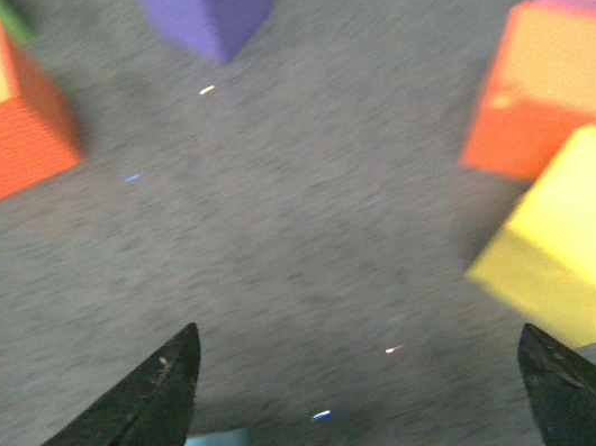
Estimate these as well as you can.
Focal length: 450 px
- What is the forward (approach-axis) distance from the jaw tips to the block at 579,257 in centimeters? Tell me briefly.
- Estimated 5.7 cm.
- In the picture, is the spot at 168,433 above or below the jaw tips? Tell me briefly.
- The spot at 168,433 appears below the jaw tips in the picture.
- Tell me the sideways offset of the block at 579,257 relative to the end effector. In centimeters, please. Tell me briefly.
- Roughly 8.6 cm to the right for the block at 579,257.
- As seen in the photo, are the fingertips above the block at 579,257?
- No.
